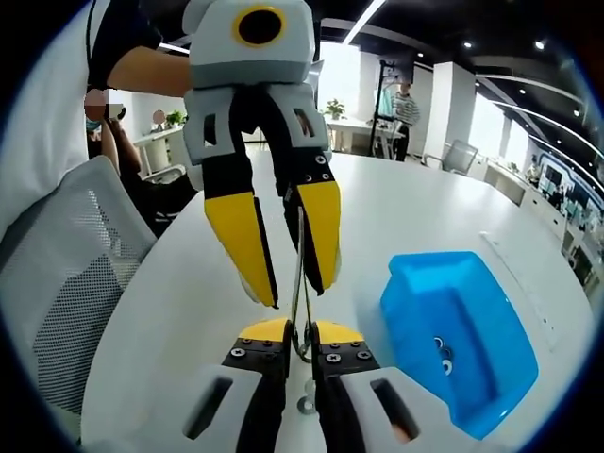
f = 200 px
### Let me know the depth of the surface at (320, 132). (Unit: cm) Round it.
It's roughly 10 cm from the lens.

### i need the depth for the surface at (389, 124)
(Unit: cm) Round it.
181 cm from the camera.

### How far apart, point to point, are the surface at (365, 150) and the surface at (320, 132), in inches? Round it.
Somewhere around 108 in.

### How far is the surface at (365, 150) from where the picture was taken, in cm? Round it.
The camera is 249 cm from the surface at (365, 150).

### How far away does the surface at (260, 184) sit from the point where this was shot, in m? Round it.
Its depth is about 0.39 m.

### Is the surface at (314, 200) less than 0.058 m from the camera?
no

